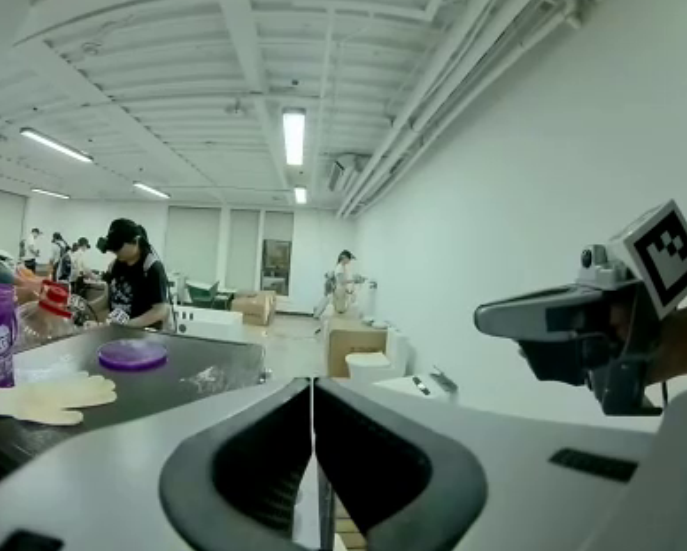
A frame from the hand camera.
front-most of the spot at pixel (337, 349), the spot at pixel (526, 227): the spot at pixel (526, 227)
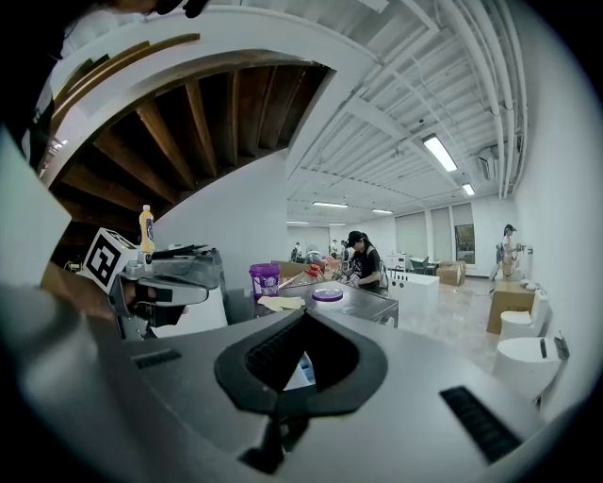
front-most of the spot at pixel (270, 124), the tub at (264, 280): the tub at (264, 280)
